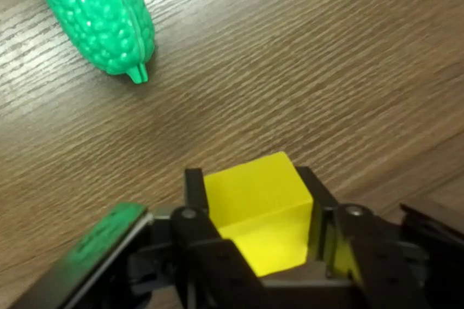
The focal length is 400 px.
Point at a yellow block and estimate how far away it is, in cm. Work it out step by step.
Position in the image: (259, 197)
Endpoints: (247, 163), (281, 270)
Size in pixels = sqrt((281 - 247)^2 + (270 - 163)^2) = 112 px
Physical size ≈ 4.3 cm
Depth = focal length * physical size / size in pixels = 400 * 4.3 / 112 = 15.4 cm
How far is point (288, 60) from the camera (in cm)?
23.6
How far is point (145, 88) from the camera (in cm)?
23.3
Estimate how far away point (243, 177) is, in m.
0.154
